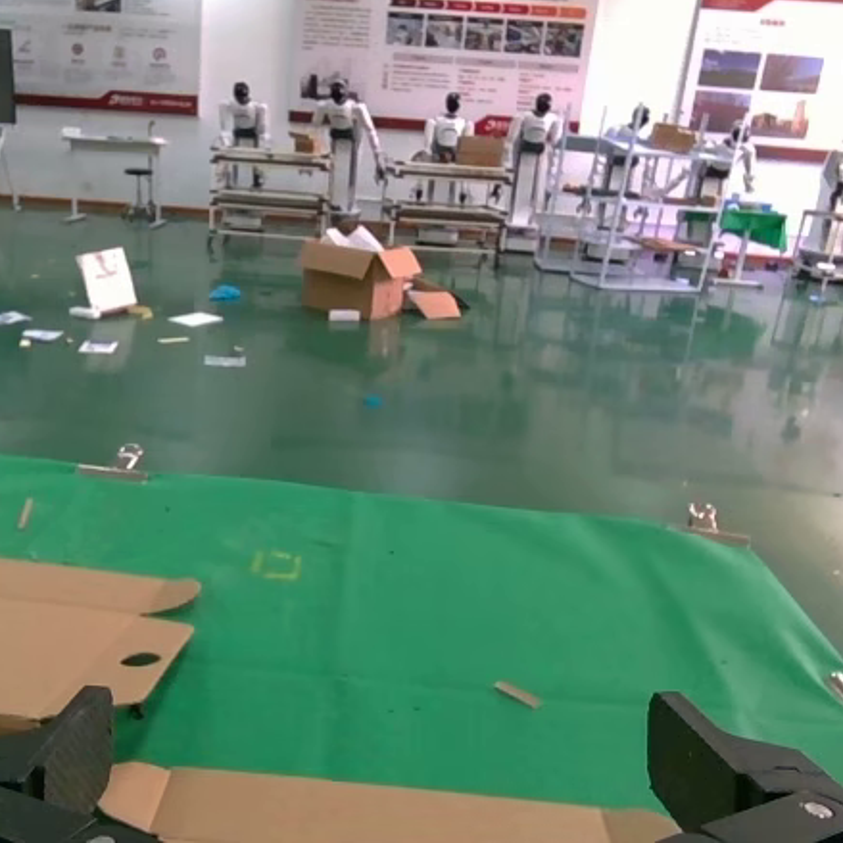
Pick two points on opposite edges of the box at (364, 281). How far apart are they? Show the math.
Physical size ≈ 57.4 cm
Opposite edges: (304, 277), (402, 285)
Apparent size = √((402 − 304)² + (285 − 277)²) = 98 px
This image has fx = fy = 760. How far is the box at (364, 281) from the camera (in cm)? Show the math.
Distance from the camera = focal length × physical size ÷ apparent size = 760 × 57.4 ÷ 98 = 445.1 cm
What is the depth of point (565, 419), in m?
3.18
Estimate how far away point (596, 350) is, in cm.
407.2
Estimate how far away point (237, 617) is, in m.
0.56
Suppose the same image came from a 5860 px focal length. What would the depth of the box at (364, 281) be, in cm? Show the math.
Distance from the camera = focal length × physical size ÷ apparent size = 5860 × 57.4 ÷ 98 = 3432.3 cm
